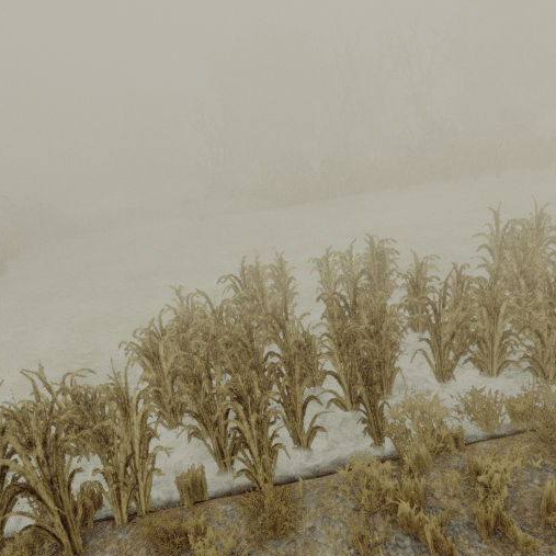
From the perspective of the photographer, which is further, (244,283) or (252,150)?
(252,150)

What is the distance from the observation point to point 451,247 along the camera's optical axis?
12283mm

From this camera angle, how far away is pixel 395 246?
13.6 m

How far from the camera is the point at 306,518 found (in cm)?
359

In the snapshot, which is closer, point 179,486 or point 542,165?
point 179,486

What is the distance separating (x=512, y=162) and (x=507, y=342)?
2312cm

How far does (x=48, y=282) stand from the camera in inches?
751

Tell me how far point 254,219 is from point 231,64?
30110 mm

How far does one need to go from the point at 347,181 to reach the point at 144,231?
696 inches

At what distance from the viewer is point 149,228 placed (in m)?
32.0

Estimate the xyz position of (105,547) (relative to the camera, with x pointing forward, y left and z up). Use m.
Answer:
(3.64, 1.90, -2.97)

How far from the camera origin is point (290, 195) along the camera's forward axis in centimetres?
2910

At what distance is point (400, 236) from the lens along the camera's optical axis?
1476 centimetres

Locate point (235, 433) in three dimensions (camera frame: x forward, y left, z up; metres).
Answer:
(4.61, 0.58, -2.10)

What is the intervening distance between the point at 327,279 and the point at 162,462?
17.6 ft

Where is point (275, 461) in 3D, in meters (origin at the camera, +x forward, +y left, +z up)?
(3.94, 0.03, -2.12)

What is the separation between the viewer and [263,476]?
3757 mm

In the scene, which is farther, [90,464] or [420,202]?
[420,202]

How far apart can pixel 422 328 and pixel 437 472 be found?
3.45m

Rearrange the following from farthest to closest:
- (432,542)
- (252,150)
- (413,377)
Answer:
(252,150)
(413,377)
(432,542)

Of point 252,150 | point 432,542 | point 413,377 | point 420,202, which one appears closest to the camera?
point 432,542
